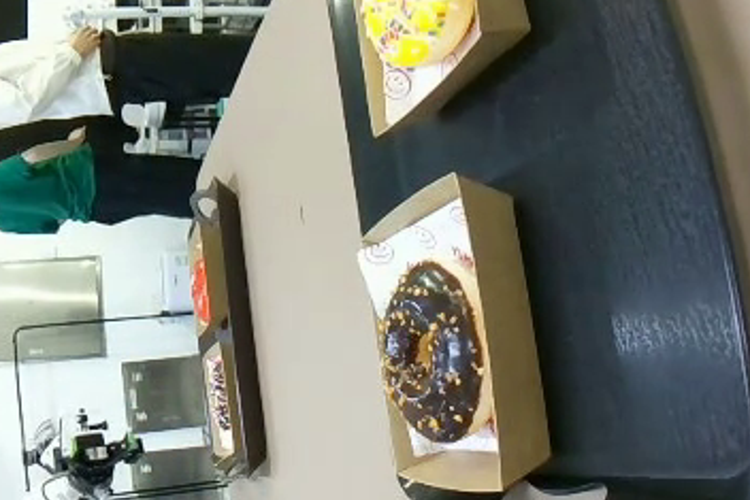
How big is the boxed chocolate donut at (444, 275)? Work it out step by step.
Real span ≈ 14.5 cm
Edge pixels: (427, 187), (481, 489)
Span in the image = √((481 - 427)² + (489 - 187)²) = 307 px
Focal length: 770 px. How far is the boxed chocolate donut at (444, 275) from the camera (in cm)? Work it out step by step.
Depth = focal length × real span / span in the image = 770 × 14.5 / 307 = 36.4 cm
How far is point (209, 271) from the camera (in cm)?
100.4
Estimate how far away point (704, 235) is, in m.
0.242
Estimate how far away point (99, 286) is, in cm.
424.4
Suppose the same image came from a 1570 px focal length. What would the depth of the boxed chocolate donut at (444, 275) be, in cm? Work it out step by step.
Depth = focal length × real span / span in the image = 1570 × 14.5 / 307 = 74.2 cm
